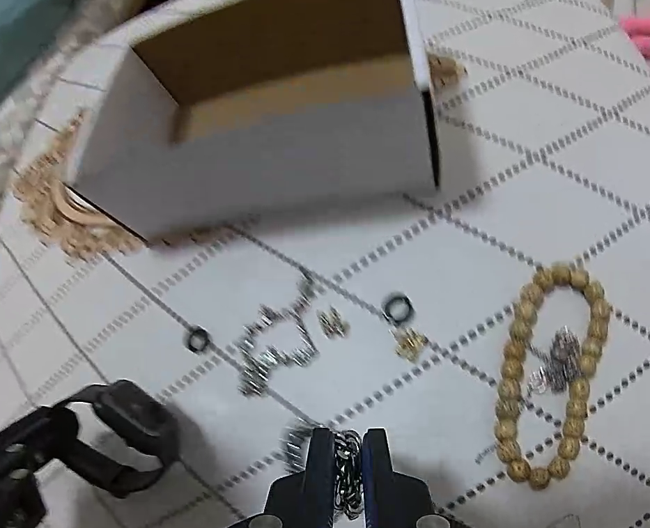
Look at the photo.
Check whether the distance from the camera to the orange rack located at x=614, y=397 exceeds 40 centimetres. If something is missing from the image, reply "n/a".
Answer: n/a
